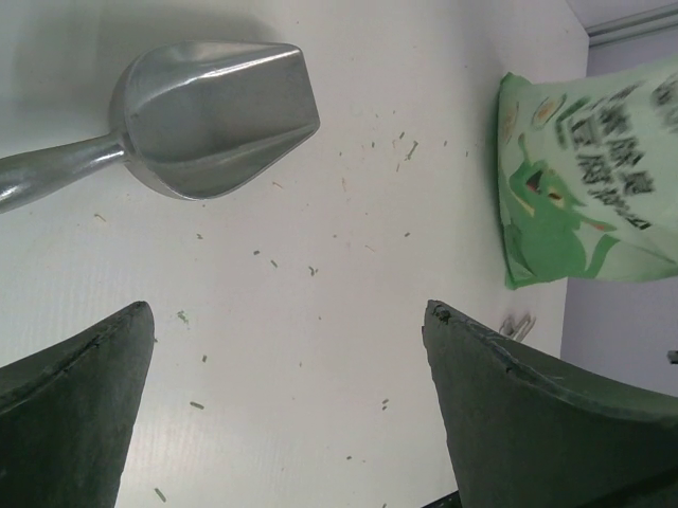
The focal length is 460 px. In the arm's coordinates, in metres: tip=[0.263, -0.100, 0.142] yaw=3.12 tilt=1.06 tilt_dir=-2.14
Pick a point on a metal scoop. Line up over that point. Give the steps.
Metal scoop: at (213, 111)
Spot straight below the gripper: (120, 282)
Offset right in the picture ≈ 0.059 m
Offset up in the picture ≈ 0.103 m
Picture right, in the arm's axes = (cos(yaw), sin(yaw)) = (cos(3.12), sin(3.12)) = (-1.000, 0.022)
Picture up, in the arm's axes = (-sin(yaw), cos(yaw)) = (-0.022, -1.000)
Move = offset right * picture right + offset up * picture up = 0.059 * (-1.000, 0.022) + 0.103 * (-0.022, -1.000) = (-0.061, -0.102) m
Goal = tip + move = (0.263, -0.100) + (-0.061, -0.102) = (0.202, -0.202) m
Distance to move = sqrt((-0.061)^2 + (-0.102)^2) = 0.119 m
Lined up already (within 0.02 m)? 0.119 >= 0.02, so no
